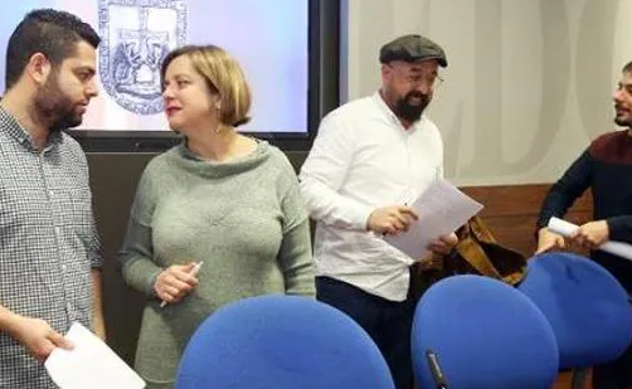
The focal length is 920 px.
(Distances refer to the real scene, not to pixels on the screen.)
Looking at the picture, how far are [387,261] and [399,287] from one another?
0.35 ft

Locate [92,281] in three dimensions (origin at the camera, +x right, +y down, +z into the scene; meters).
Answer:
(-0.51, 0.20, 2.09)

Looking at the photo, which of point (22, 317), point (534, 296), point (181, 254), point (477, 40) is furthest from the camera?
point (477, 40)

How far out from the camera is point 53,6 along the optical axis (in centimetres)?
283

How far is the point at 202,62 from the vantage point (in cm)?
217

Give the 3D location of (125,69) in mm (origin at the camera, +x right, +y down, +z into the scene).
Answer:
(-631, -412, 3025)

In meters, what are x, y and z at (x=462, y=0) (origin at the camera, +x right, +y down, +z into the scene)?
(0.64, -0.84, 4.00)

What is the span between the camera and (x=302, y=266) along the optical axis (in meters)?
2.25

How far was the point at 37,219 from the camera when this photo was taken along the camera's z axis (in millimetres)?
1865

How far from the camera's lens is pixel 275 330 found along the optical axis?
1878 millimetres

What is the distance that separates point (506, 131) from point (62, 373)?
2954mm

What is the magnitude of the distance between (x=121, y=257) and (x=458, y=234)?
1312mm

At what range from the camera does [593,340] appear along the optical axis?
299cm

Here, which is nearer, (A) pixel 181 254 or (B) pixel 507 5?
(A) pixel 181 254

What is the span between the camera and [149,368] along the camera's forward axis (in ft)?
6.85

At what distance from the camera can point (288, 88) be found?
346 cm

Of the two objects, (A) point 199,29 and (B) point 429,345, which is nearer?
(B) point 429,345

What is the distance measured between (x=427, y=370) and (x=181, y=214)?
70 centimetres

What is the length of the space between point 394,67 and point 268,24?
578 millimetres

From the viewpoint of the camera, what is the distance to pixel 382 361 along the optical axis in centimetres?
194

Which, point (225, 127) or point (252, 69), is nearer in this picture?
point (225, 127)

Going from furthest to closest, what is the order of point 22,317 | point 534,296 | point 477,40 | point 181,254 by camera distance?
1. point 477,40
2. point 534,296
3. point 181,254
4. point 22,317

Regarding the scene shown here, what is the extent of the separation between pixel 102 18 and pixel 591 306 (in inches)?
72.7
